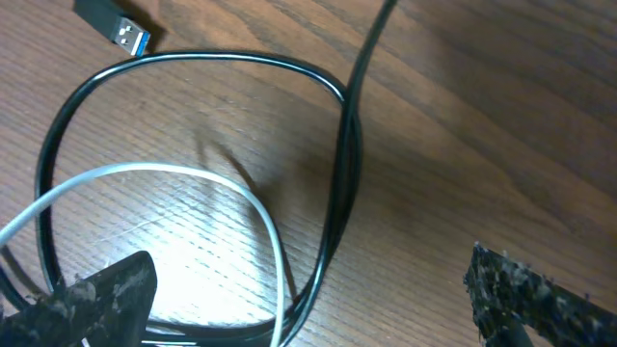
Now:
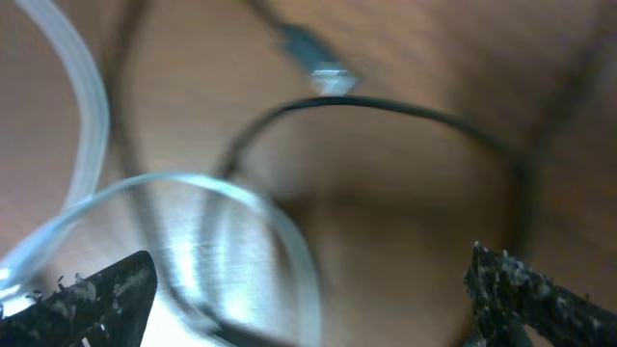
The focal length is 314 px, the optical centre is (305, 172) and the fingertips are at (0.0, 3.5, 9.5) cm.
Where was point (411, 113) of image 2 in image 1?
[224, 58]
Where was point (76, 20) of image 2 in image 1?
out of view
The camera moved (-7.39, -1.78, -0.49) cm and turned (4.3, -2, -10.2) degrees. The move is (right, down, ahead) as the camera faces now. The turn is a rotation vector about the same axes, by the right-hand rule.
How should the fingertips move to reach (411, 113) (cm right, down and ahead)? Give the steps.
In image 1: (224, 58)
Lens distortion: small
Corrected for the turn = (224, 58) rotated by (-4.3, 2, 10.2) degrees = (256, 74)
Shift in x = 256 - 411 = -155 px
Pixels from centre = 256 - 305 = -49 px
Depth = (focal length × move right - pixels from centre × move ahead) / shift = (314 × (-7.39) - (-49) × (-0.49)) / (-155) = (-2320.46 - 24.01) / (-155) = -2344.47 / (-155) = 15.1 cm
Right of the camera = (x - centre x) × depth / focal length = (411 - 305) × 15.1 / 314 = 5.1 cm
Down from the camera = (y - centre y) × depth / focal length = (113 - 172) × 15.1 / 314 = -2.8 cm
From the fingertips = (right, down, depth) - fingertips = (5.1, -2.8, 15.1) - (0.0, 3.5, 9.5) = (5.1, -6.3, 5.6) cm
Between the fingers? no
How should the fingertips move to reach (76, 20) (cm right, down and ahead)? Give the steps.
In image 1: out of view, so can't triangulate
Depth by eye ≈ 17.1 cm
Right of the camera ≈ -12.6 cm
Down from the camera ≈ -8.4 cm
From the fingertips = (right, down, depth) - fingertips = (-12.6, -8.4, 17.1) - (0.0, 3.5, 9.5) = (-12.6, -11.9, 7.6) cm
Between the fingers? no
